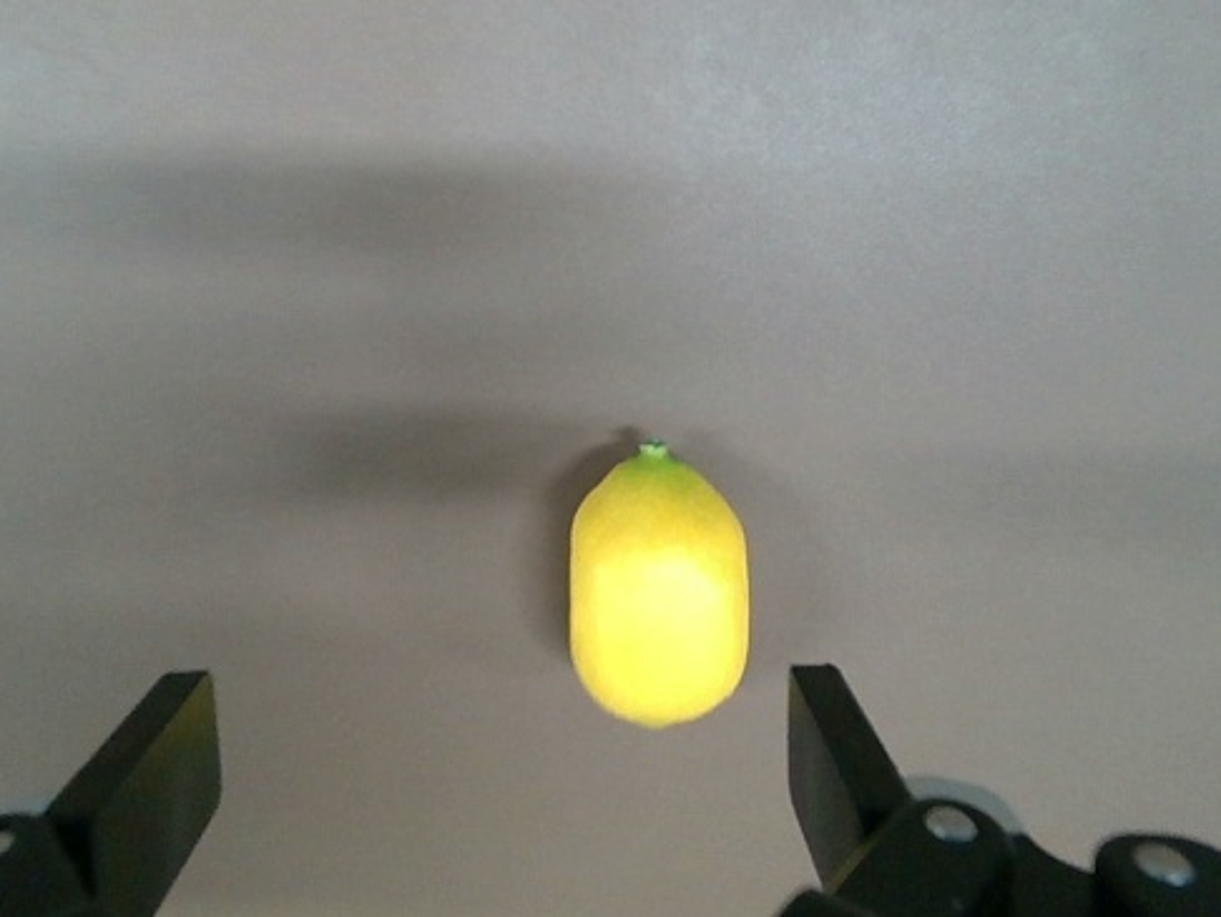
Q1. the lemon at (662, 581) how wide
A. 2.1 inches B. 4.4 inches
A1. A. 2.1 inches

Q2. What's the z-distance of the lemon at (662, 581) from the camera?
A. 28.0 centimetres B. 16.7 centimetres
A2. A. 28.0 centimetres

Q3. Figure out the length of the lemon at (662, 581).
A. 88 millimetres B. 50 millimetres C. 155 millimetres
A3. A. 88 millimetres

